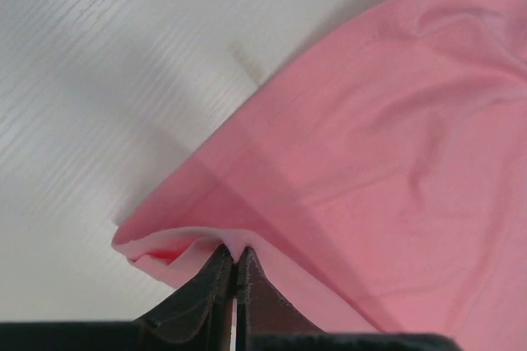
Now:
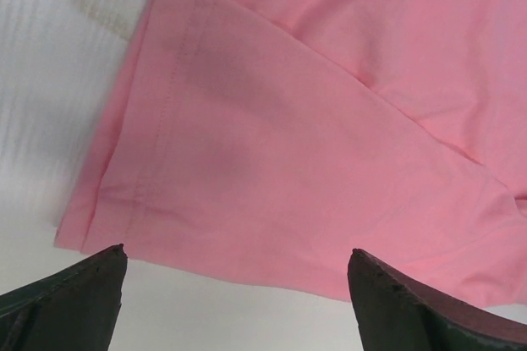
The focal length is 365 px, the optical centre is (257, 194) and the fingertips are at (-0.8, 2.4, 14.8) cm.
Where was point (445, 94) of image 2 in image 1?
[476, 201]
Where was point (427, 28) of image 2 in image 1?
[476, 143]
